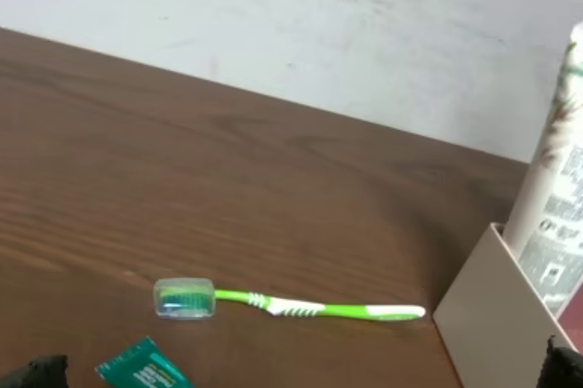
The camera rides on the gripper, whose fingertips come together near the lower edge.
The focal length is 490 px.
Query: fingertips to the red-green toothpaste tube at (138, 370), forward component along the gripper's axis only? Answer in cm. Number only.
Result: 12.2
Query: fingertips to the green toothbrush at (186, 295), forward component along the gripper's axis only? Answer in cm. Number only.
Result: 17.9
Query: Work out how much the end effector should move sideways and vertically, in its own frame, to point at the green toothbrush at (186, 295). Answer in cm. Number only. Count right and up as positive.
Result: [-6.8, -11.4]
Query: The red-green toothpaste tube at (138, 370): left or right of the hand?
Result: left
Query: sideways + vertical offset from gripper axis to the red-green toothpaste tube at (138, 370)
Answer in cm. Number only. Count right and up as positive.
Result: [-8.3, -12.0]
